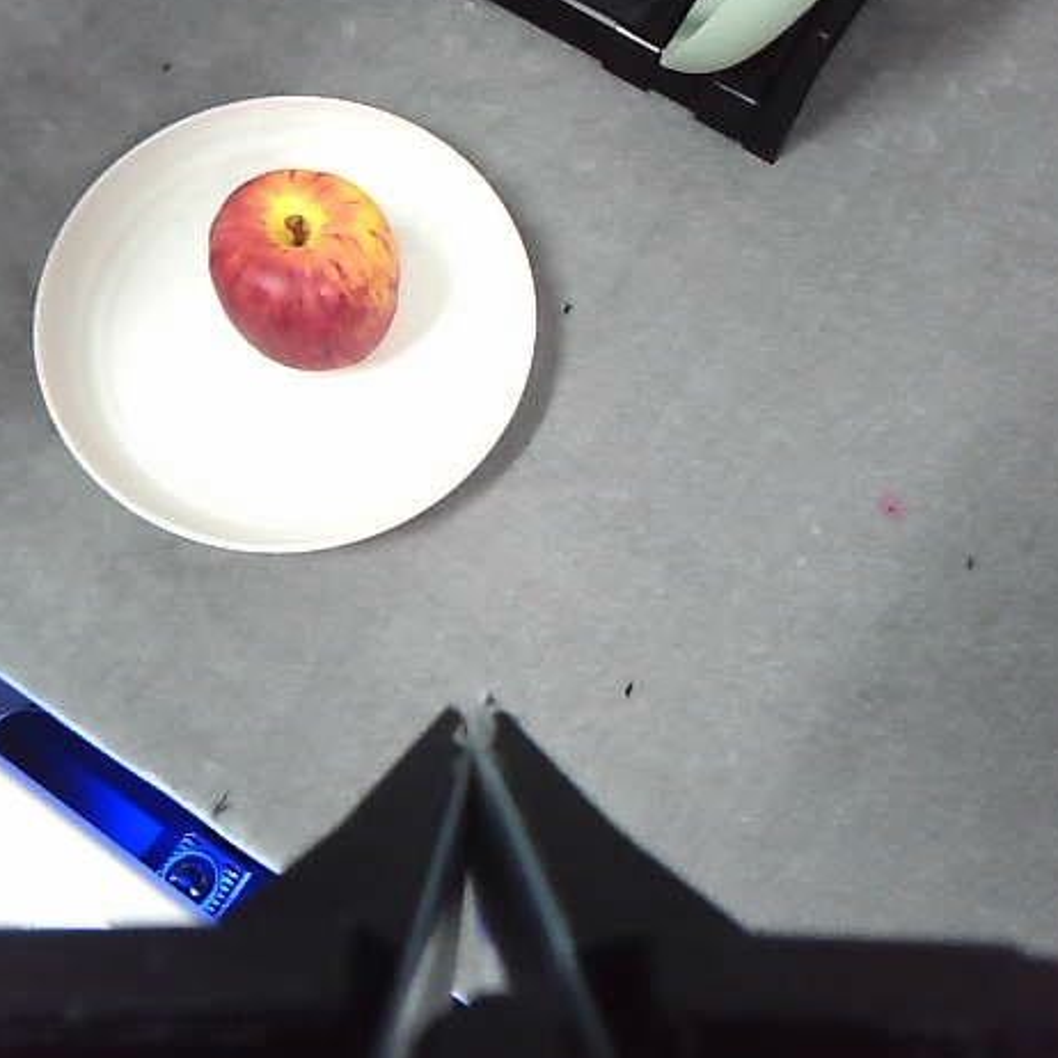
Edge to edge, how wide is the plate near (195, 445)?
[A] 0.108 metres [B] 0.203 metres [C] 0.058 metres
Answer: [B] 0.203 metres
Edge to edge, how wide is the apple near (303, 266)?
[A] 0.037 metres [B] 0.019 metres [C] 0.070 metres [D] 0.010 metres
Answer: [C] 0.070 metres
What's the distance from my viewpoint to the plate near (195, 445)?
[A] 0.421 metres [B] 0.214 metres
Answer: [A] 0.421 metres
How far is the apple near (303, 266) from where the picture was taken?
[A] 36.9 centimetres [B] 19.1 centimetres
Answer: [A] 36.9 centimetres
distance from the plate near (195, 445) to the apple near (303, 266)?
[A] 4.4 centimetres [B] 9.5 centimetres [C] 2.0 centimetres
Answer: [B] 9.5 centimetres
